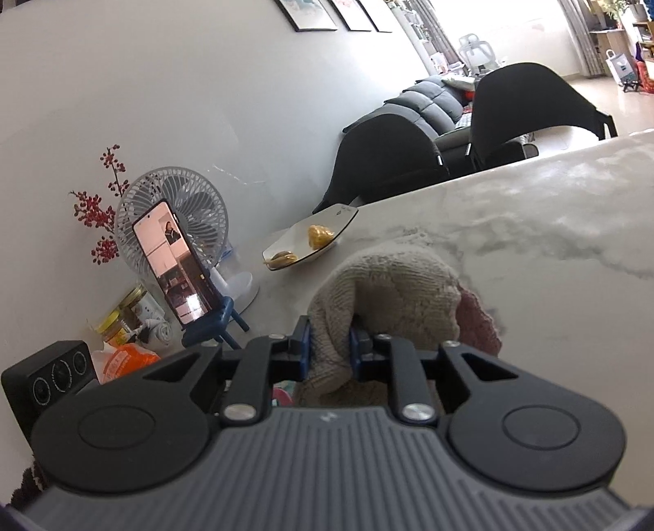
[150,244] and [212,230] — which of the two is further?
[212,230]

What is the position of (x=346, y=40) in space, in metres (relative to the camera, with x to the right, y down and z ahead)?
(0.129, -1.492, 1.767)

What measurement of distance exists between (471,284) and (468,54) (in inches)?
153.02

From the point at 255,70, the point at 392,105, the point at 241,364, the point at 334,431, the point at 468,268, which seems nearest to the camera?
the point at 334,431

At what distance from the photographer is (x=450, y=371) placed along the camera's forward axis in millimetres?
74

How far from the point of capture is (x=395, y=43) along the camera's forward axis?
255.0 centimetres

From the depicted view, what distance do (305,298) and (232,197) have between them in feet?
2.170

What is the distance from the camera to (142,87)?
697mm

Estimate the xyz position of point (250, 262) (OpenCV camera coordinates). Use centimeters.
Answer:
(-16.6, 2.3, 63.7)

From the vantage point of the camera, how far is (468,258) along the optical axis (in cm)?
27.8

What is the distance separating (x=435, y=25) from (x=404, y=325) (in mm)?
4668

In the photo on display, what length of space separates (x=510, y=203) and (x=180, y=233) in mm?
394

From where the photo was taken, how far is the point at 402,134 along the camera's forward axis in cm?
107.8

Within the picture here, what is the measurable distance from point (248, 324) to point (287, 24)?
1598 millimetres

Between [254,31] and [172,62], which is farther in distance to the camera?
[254,31]

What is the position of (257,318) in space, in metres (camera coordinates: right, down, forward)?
(-0.098, 0.092, 0.406)

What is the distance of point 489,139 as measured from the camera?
3.004ft

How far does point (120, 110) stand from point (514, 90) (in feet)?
4.132

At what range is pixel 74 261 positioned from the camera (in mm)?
452

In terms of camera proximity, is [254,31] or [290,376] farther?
[254,31]

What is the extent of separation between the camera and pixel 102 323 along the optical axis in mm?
483

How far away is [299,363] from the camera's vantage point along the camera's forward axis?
91mm

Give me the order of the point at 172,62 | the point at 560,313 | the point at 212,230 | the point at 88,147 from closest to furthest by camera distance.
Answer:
the point at 560,313 < the point at 212,230 < the point at 88,147 < the point at 172,62
